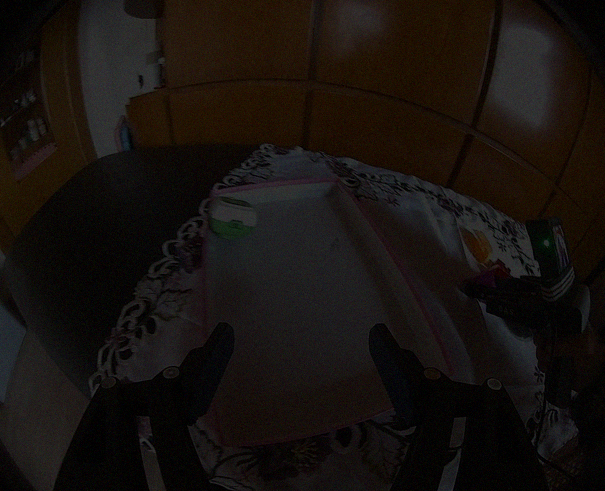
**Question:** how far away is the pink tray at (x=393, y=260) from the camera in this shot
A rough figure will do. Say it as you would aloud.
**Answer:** twenty-three centimetres

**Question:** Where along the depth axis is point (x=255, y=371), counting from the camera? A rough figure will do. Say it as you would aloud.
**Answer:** seventeen centimetres

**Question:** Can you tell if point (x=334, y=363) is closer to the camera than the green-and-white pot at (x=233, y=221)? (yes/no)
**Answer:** yes

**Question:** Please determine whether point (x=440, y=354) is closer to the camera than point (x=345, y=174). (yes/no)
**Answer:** yes

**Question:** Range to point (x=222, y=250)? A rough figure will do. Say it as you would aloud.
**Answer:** twenty-six centimetres

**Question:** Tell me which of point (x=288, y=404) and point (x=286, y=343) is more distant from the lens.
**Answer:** point (x=286, y=343)

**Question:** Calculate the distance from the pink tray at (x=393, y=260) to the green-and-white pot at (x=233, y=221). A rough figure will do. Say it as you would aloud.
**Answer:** seventeen centimetres

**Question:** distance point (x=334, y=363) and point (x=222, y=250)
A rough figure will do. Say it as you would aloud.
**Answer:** seventeen centimetres

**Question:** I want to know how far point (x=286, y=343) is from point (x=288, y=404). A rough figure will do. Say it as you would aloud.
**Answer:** six centimetres

